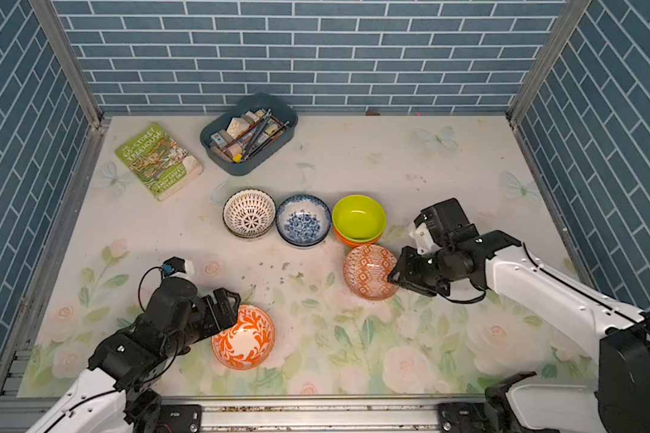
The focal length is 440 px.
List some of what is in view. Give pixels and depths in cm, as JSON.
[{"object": "large blue floral bowl", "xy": [302, 220], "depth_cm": 98.7}, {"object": "orange plastic bowl", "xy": [347, 241], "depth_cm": 91.5}, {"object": "lime green plastic bowl", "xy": [358, 219], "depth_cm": 98.5}, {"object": "orange floral bowl", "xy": [246, 345], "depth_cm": 82.8}, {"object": "maroon patterned white bowl", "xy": [248, 213], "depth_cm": 99.5}, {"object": "green paperback book", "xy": [164, 168], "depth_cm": 107.7}]
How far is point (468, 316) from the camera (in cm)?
88.0
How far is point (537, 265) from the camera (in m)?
0.573
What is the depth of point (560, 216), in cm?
108.3
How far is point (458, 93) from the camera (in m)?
1.219
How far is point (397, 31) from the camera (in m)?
1.066
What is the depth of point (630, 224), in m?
0.857
